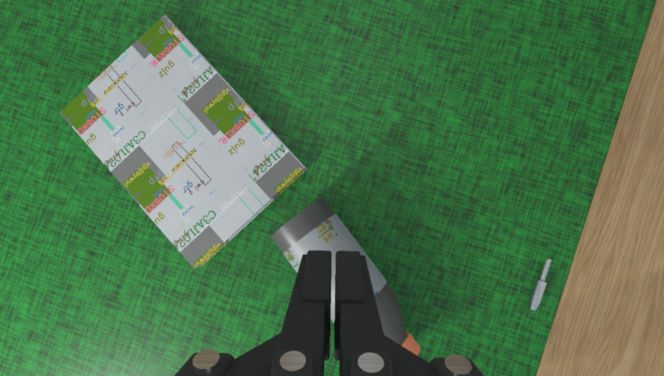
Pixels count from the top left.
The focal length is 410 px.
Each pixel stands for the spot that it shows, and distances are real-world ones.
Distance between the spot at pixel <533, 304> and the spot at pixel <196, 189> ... 0.27 m
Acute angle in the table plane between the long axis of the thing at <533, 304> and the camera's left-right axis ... 70 deg
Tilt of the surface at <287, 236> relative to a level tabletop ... 27 deg
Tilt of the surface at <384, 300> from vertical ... 48 deg
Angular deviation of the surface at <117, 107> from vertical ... 90 deg
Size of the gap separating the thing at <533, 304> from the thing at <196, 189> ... 0.20 m
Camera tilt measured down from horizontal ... 85 deg
